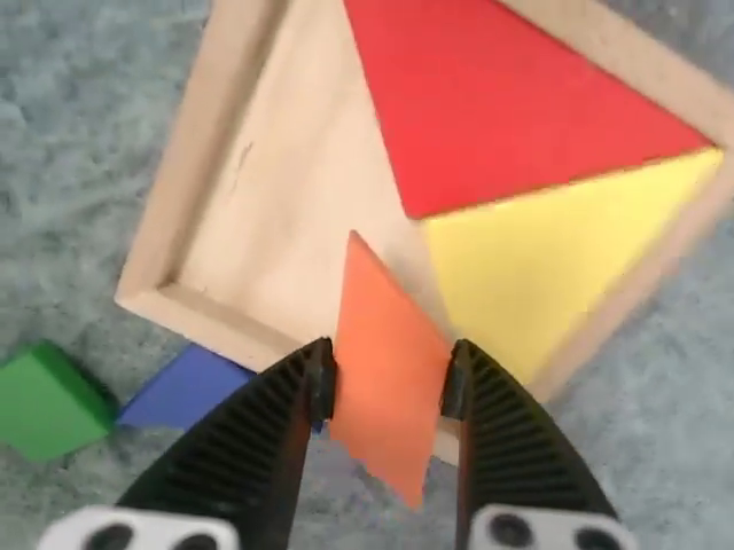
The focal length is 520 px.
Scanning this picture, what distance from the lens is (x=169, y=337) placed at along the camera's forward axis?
0.16 metres

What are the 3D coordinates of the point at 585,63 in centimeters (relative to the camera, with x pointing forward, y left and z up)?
(11.7, -5.0, 4.6)

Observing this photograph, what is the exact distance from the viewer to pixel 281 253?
0.477 ft

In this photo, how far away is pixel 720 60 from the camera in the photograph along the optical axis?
0.12 m

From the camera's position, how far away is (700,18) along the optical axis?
0.395 feet

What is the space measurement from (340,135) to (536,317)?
7.5 centimetres

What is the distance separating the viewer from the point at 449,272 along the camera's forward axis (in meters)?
0.14

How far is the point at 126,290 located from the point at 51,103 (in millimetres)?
51

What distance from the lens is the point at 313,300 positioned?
6.04 inches

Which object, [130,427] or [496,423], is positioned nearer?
[496,423]

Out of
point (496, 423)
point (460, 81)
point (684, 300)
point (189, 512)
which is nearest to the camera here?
point (189, 512)

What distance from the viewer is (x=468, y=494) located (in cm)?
8.2

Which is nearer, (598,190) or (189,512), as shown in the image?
(189,512)

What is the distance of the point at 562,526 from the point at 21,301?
157mm

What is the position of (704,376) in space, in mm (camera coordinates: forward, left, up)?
(172, -113, -36)

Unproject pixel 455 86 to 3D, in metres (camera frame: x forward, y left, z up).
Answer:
(0.119, -0.022, 0.042)

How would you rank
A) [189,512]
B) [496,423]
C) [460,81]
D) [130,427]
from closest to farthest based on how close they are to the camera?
[189,512] < [496,423] < [460,81] < [130,427]

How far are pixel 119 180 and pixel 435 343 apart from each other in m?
0.09

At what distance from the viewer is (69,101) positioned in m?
0.13

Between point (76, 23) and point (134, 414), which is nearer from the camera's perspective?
point (76, 23)

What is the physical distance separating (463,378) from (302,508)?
121 mm

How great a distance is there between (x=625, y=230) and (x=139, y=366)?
0.15 meters

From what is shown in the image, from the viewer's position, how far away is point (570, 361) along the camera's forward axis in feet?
0.51
